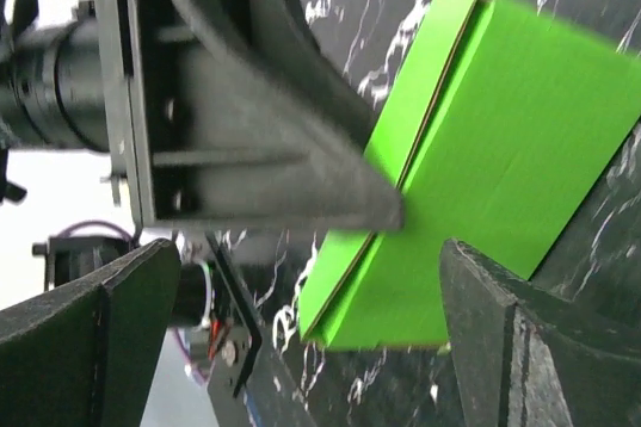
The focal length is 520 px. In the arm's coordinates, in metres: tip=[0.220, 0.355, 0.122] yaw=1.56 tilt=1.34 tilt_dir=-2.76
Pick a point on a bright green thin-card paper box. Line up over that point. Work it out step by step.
Bright green thin-card paper box: pixel (519, 99)
Spot straight below the gripper: (403, 257)
Gap right in the picture ~ 0.041 m
Gap up in the picture ~ 0.043 m
Picture right, in the arm's axes = (cos(yaw), sin(yaw)) = (cos(1.56), sin(1.56)) = (0.011, 1.000)
Picture up, in the arm's axes = (-sin(yaw), cos(yaw)) = (-1.000, 0.011)
Move = gap right * picture right + gap up * picture up = 0.041 * (0.011, 1.000) + 0.043 * (-1.000, 0.011) = (-0.043, 0.041) m
New position = tip + move = (0.220, 0.355) + (-0.043, 0.041) = (0.177, 0.396) m
Distance to move = sqrt((-0.043)**2 + 0.041**2) = 0.059 m
Already lined up (within 0.02 m)? 0.059 >= 0.02, so no
